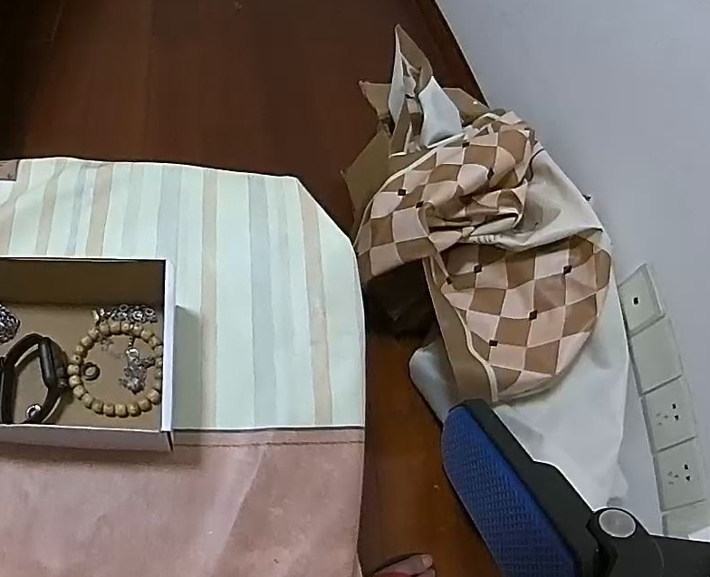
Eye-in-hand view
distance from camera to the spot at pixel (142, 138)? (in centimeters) about 103.9 cm
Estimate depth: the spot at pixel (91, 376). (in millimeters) about 376 mm
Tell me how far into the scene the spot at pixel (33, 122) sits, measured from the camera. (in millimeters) about 989 mm
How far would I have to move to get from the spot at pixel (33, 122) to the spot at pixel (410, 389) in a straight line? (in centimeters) about 91.9 cm
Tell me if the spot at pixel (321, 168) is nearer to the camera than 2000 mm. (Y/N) Y
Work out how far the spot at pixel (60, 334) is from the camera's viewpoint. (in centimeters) about 38.6 cm
